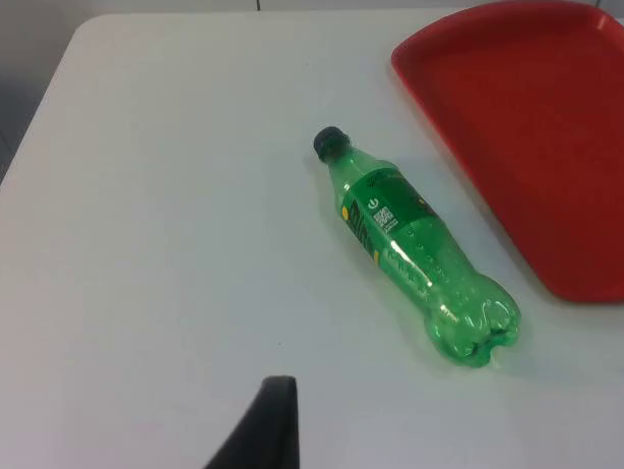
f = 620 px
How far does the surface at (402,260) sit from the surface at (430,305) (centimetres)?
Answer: Roughly 3.7 cm
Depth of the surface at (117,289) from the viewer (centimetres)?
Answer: Roughly 48.4 cm
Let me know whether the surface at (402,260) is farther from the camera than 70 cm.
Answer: No
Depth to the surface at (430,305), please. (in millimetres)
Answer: Roughly 426 mm
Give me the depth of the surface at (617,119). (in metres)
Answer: Roughly 0.594 m
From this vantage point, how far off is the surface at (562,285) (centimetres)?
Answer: Roughly 46.6 cm
